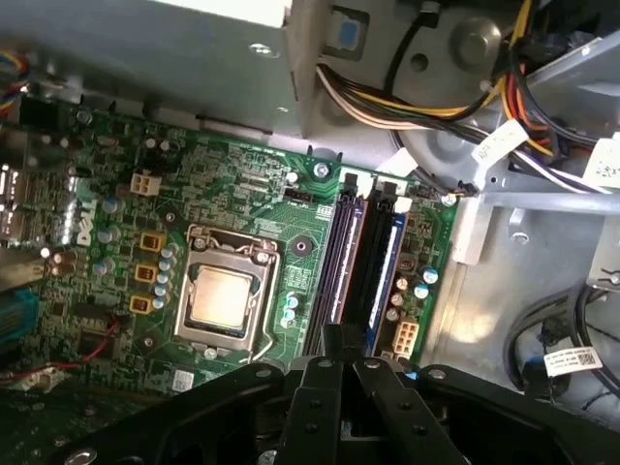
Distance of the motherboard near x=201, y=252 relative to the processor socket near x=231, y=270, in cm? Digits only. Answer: 1.9
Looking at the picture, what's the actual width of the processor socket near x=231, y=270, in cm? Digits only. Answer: 5.0
